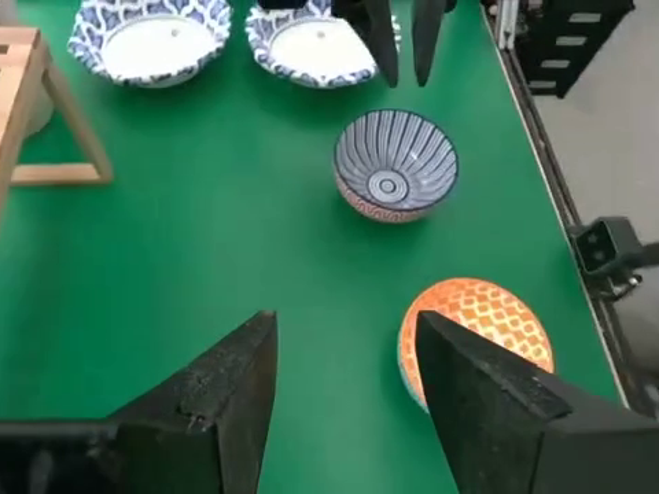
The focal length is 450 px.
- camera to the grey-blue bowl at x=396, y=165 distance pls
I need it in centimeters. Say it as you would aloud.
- forty-seven centimetres
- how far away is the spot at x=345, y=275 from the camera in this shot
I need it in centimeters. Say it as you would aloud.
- forty-two centimetres
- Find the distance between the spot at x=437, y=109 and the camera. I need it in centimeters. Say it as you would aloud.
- fifty-four centimetres
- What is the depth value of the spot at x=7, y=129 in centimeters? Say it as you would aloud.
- twenty-seven centimetres
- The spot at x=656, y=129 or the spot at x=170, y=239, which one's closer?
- the spot at x=170, y=239
